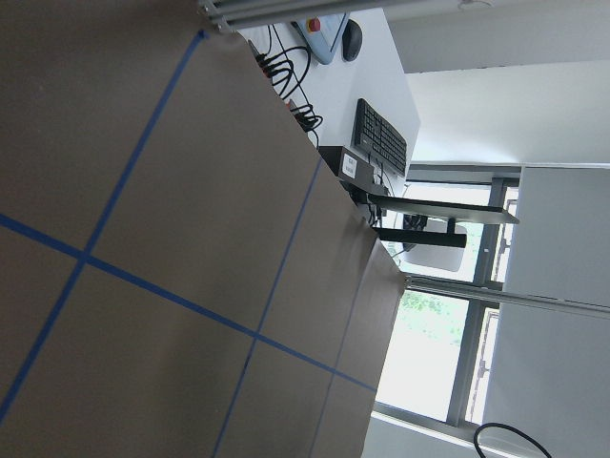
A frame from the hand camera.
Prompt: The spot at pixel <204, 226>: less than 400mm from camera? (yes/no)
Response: no

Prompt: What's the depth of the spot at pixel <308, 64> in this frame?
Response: around 1022mm

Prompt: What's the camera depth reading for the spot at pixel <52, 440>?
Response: around 493mm

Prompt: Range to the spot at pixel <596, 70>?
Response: around 2051mm

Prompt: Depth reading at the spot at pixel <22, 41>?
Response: around 421mm

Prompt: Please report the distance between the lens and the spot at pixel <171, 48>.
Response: around 574mm

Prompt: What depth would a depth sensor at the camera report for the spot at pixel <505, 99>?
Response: around 2385mm

